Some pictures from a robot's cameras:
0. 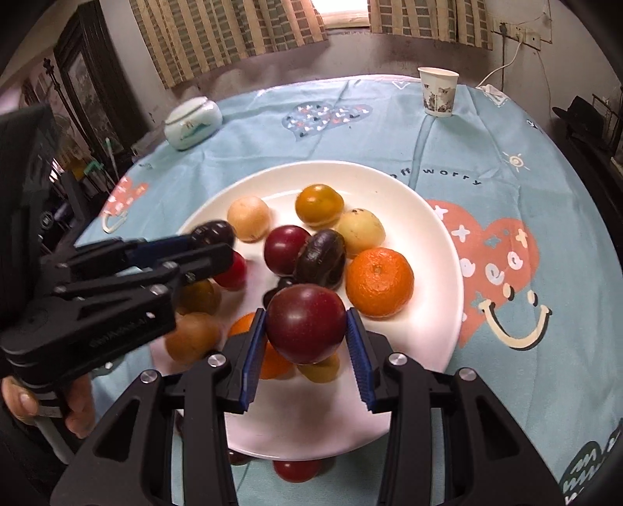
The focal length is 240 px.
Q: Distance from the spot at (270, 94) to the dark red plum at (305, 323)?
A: ~60.5 cm
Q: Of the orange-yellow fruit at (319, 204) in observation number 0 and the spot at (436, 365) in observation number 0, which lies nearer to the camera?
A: The spot at (436, 365) in observation number 0.
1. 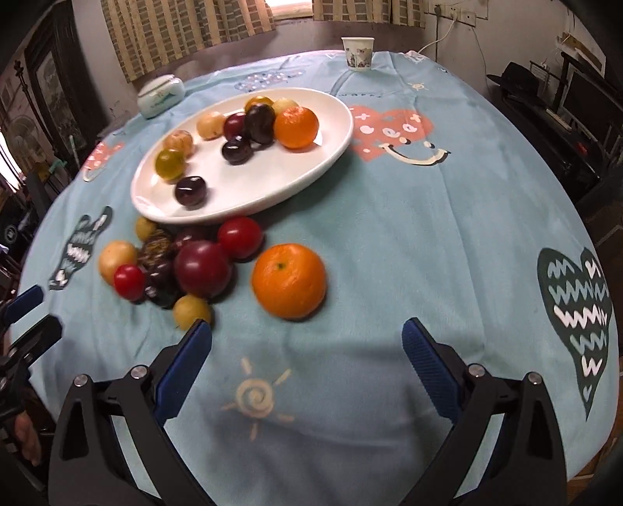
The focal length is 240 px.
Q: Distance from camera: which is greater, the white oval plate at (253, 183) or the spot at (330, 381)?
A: The white oval plate at (253, 183) lies farther out.
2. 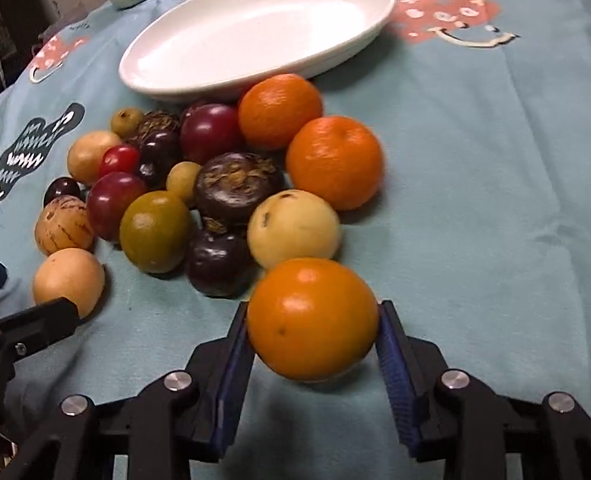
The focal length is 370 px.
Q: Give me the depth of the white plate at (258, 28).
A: 31.1 cm.
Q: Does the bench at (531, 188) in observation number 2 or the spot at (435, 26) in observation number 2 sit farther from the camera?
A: The spot at (435, 26) in observation number 2, by depth.
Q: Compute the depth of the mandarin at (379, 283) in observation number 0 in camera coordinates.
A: The mandarin at (379, 283) in observation number 0 sits about 13.9 cm away.
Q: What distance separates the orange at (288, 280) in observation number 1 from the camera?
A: I'd estimate 12.6 cm.
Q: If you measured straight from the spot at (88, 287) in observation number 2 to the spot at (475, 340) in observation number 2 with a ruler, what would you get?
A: Roughly 18.0 cm in a straight line.
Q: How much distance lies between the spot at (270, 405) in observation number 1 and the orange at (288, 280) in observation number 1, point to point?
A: Roughly 7.5 cm in a straight line.
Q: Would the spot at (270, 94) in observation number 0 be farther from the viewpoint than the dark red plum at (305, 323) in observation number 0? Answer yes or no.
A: yes
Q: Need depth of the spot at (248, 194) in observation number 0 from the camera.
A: The camera is 24.3 cm from the spot at (248, 194) in observation number 0.
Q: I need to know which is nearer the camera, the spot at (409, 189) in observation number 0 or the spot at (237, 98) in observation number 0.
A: I'd say the spot at (409, 189) in observation number 0.
